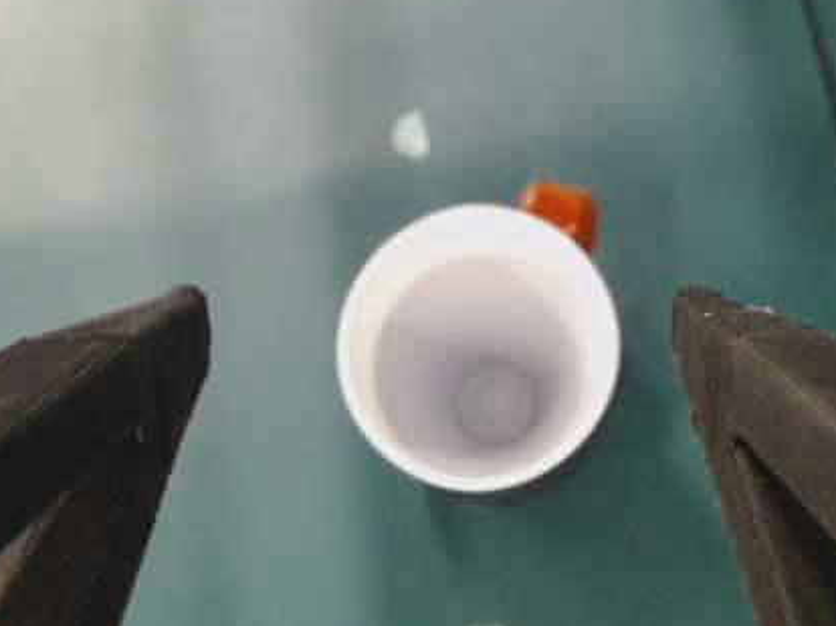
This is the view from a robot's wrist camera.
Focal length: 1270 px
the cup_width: 7.8 centimetres
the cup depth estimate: 40.8 centimetres
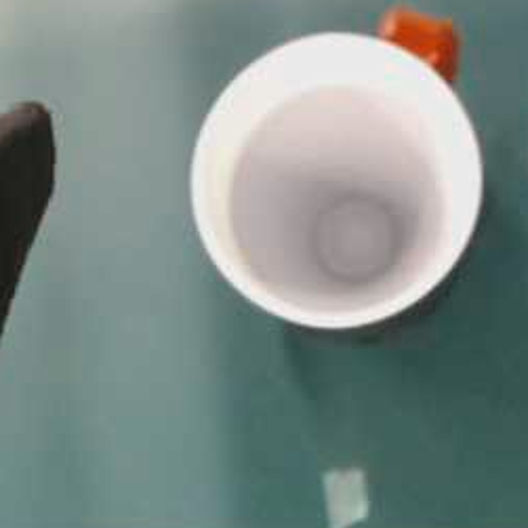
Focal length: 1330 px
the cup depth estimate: 40.8 centimetres
